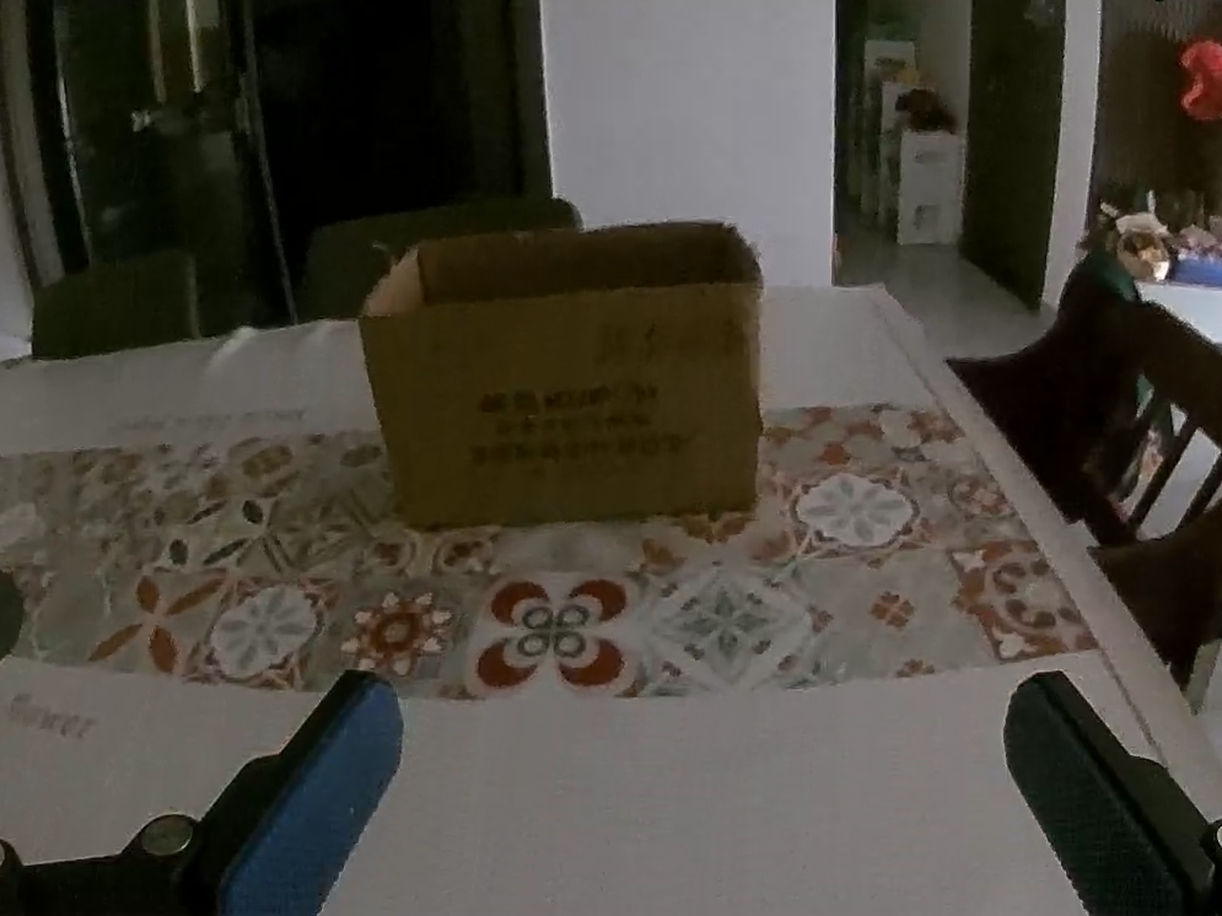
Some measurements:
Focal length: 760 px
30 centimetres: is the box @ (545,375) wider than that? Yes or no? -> No
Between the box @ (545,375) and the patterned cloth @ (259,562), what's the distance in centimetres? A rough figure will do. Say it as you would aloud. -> Twenty-four centimetres
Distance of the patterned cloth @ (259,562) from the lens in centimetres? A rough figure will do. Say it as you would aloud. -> Forty-three centimetres
